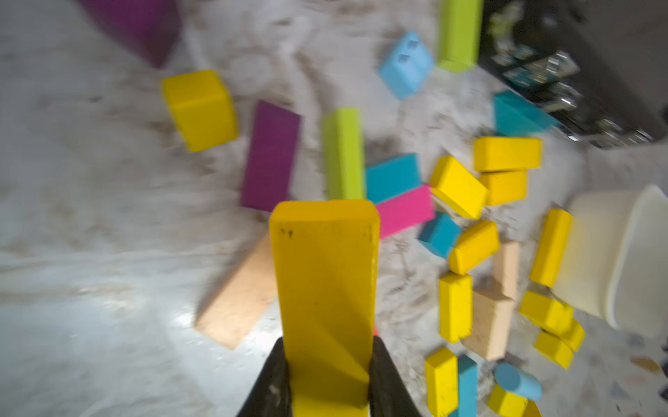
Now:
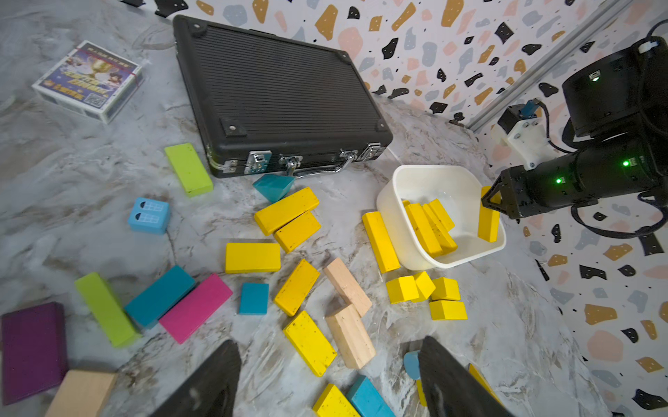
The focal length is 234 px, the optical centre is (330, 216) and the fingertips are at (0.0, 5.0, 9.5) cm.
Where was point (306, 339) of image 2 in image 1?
[460, 305]
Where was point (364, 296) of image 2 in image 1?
[514, 294]
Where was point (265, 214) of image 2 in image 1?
[493, 146]
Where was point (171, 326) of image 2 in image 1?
[383, 216]
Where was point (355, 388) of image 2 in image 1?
[463, 366]
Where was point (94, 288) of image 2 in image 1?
[351, 129]
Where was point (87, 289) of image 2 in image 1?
[346, 125]
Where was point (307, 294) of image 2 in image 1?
[479, 261]
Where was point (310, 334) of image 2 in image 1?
[465, 302]
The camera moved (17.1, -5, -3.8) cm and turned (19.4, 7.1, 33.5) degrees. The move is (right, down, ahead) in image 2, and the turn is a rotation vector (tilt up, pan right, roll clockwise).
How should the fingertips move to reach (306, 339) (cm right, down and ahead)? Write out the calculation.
In image 1: (460, 305)
Lens distortion: small
Without the rotation = (460, 305) rotated by (-19.4, -7.1, -33.5) degrees = (491, 304)
Shift in x = 491 − 306 = 185 px
Pixels from centre = 491 − 330 = 161 px
Depth = (focal length × move right − pixels from centre × move ahead) / shift = (234 × 17.1 − 161 × (-3.8)) / 185 = (4001.4 − (-611.8)) / 185 = 4613.2 / 185 = 24.9 cm
Right of the camera ≈ -2.5 cm
Down from the camera ≈ 12.2 cm
Offset = (right, down, depth) − fingertips = (-2.5, 12.2, 24.9) − (0.0, 5.0, 9.5) = (-2.5, 7.2, 15.4) cm
If I closed now, would that point be between the fingertips? no
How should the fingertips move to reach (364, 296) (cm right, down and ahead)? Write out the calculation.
In image 1: (514, 294)
Lens distortion: small
Without the rotation = (514, 294) rotated by (-19.4, -7.1, -33.5) degrees = (520, 262)
Shift in x = 520 − 364 = 156 px
Pixels from centre = 520 − 330 = 190 px
Depth = (focal length × move right − pixels from centre × move ahead) / shift = (234 × 17.1 − 190 × (-3.8)) / 156 = (4001.4 − (-722)) / 156 = 4723.4 / 156 = 30.3 cm
Right of the camera ≈ 4.5 cm
Down from the camera ≈ 9.6 cm
Offset = (right, down, depth) − fingertips = (4.5, 9.6, 30.3) − (0.0, 5.0, 9.5) = (4.5, 4.6, 20.8) cm
If I closed now, would that point be between the fingertips? no
